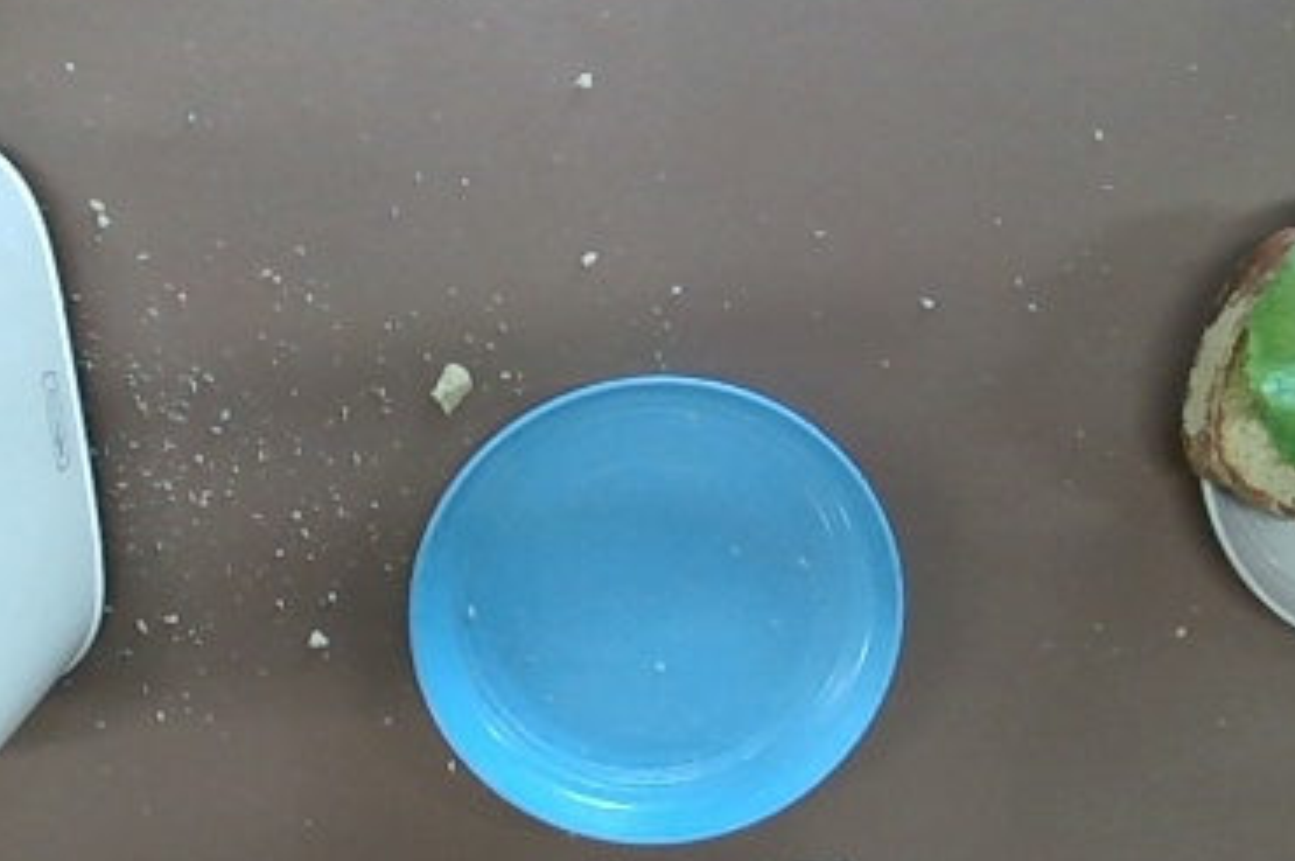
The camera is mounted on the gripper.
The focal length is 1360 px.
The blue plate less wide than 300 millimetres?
yes
